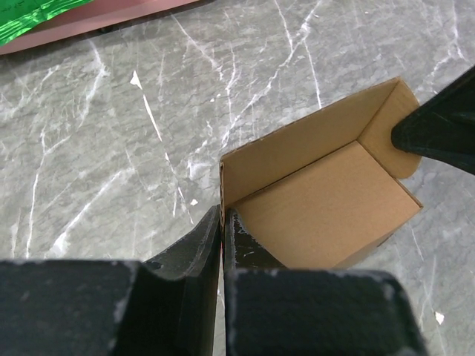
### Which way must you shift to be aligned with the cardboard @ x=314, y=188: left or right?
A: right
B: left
A

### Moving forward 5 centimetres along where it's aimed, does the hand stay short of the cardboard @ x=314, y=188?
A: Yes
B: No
B

